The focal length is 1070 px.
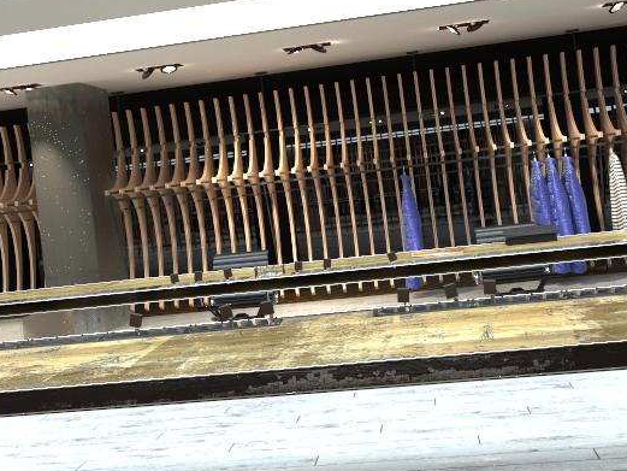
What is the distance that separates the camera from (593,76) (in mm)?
18584

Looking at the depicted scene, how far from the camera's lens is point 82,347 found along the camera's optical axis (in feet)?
16.0

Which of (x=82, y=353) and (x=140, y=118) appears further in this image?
(x=140, y=118)

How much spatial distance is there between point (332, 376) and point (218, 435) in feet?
8.72

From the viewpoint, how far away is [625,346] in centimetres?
360

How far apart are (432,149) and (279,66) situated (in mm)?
7218

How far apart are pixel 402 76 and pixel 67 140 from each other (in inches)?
283

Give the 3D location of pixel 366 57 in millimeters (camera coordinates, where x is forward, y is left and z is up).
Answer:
(12684, -630, 2118)

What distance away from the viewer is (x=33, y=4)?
6572 mm

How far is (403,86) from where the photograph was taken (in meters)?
18.9

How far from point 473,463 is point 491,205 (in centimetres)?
1442

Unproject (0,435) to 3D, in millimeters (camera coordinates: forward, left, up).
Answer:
(6775, 1994, -1275)

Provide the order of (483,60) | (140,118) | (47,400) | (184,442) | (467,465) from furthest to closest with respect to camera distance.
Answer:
(140,118) → (483,60) → (184,442) → (467,465) → (47,400)

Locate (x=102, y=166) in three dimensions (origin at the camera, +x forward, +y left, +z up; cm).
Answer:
(1219, 244, 79)

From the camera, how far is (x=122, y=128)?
19.4m

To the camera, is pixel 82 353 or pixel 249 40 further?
pixel 249 40

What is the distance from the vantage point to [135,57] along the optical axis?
1014cm

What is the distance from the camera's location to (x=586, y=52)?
55.9 ft

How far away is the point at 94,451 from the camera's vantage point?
240 inches

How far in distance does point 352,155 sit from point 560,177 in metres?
7.40

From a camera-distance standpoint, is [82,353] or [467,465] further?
[467,465]

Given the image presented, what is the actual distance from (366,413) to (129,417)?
5.25 feet

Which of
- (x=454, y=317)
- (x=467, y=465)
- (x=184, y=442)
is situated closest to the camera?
(x=454, y=317)
